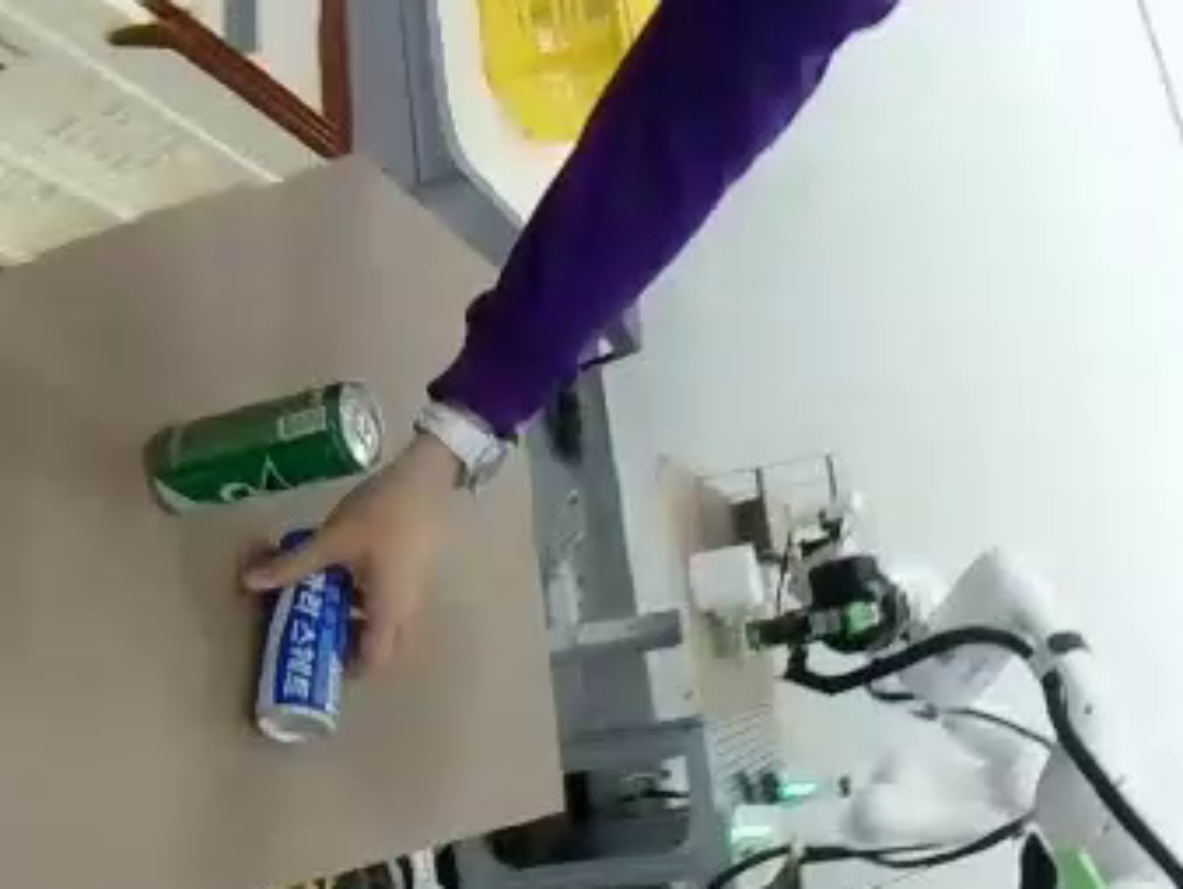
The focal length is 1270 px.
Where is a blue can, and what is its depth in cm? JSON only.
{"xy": [306, 631], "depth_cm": 78.6}
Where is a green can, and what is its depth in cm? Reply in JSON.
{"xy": [306, 439], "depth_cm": 67.4}
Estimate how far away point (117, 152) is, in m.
0.501
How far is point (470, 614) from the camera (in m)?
1.158
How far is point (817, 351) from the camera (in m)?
4.328
